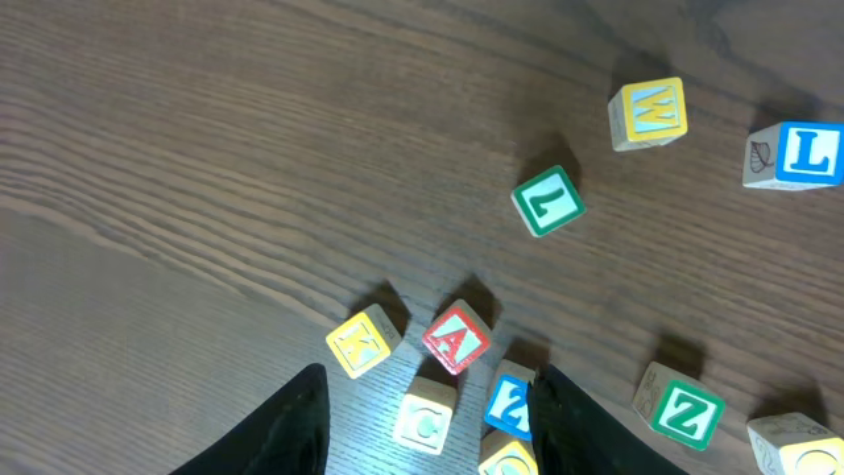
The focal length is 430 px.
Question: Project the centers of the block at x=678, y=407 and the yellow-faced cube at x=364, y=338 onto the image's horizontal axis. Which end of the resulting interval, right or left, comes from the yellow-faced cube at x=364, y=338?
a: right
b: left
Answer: b

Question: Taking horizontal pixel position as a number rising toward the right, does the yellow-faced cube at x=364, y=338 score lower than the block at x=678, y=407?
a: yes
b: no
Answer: a

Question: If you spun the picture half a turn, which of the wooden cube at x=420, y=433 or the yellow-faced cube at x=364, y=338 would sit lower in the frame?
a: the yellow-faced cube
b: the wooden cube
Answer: a

